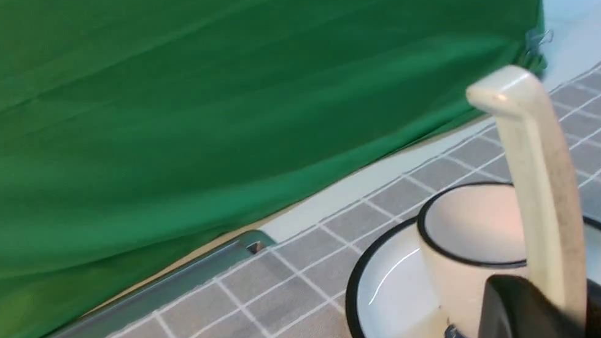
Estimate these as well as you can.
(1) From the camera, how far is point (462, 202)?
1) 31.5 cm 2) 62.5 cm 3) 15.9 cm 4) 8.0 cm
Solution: 1
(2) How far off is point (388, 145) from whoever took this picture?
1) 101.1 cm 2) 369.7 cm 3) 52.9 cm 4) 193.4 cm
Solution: 3
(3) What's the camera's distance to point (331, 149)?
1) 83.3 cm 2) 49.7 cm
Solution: 2
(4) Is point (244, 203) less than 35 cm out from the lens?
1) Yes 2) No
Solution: 2
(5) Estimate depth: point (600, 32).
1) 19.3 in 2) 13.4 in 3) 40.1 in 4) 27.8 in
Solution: 4
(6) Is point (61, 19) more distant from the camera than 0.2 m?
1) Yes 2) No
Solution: 1
